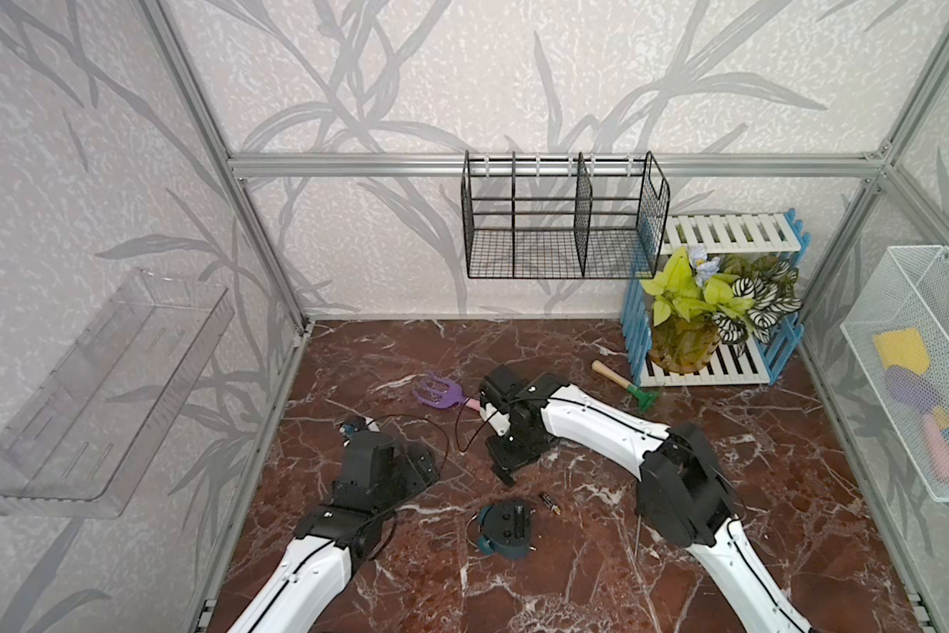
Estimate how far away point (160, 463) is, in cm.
82.4
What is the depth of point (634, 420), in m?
0.664
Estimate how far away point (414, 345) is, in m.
1.190
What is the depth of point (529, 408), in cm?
74.8
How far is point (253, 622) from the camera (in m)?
0.473
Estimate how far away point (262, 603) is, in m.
0.492
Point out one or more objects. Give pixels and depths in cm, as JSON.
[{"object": "green wooden mini rake", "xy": [644, 399], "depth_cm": 108.8}]
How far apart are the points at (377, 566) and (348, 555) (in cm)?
32.9
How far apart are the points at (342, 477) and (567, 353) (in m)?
0.634
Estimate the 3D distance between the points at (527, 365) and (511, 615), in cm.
51.2
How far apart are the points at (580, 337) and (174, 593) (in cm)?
88.3
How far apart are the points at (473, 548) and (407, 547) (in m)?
0.117
